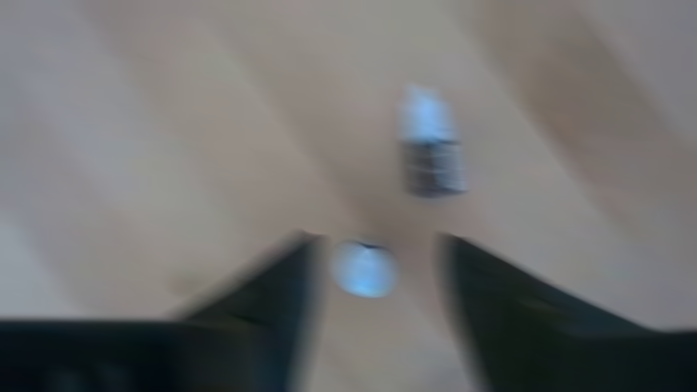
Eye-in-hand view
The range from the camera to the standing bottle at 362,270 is 5.2 inches.
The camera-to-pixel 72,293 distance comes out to 7.0 inches.
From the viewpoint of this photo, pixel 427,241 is 6.6 inches away.
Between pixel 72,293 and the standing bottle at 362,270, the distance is 6.0 inches.
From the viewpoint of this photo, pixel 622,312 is 6.5 inches away.
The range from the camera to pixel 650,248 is 6.4 inches.
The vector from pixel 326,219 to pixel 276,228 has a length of 1.0 inches.
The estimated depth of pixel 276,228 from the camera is 6.7 inches.
